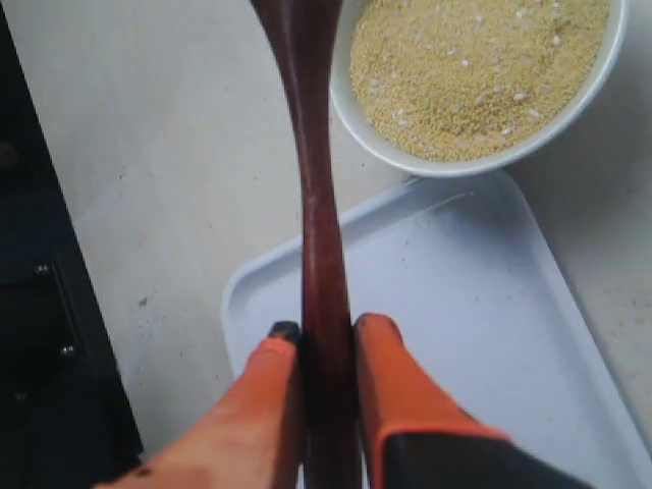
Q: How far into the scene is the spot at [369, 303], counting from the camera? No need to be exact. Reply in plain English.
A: 28 cm, roughly.
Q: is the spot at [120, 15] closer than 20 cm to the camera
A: nope
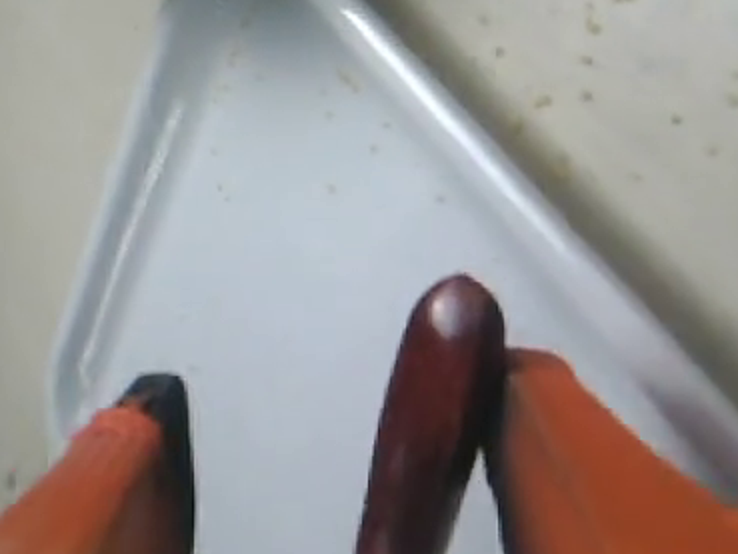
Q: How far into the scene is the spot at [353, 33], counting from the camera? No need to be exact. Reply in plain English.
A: 19 cm, roughly.
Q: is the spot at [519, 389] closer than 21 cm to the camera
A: yep
